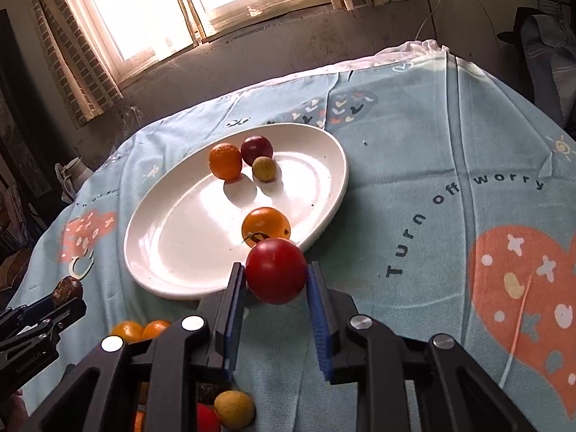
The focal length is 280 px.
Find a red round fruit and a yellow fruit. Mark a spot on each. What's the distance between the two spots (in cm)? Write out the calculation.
Red round fruit: pixel (275, 268), depth ≈ 11.1 cm
Yellow fruit: pixel (233, 405), depth ≈ 13.0 cm
Offset across the image ≈ 9.8 cm
Depth offset = 13.0 - 11.1 = 1.9 cm
Straight-line distance = √(offset across the image² + depth offset²) = √(9.8² + 1.9²) = 10.0 cm
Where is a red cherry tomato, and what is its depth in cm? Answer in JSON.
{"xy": [208, 423], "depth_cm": 11.3}
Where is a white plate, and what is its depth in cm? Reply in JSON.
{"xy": [183, 235], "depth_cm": 29.3}
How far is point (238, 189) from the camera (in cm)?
32.1
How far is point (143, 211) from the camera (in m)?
0.318
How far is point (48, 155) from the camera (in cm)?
118.4
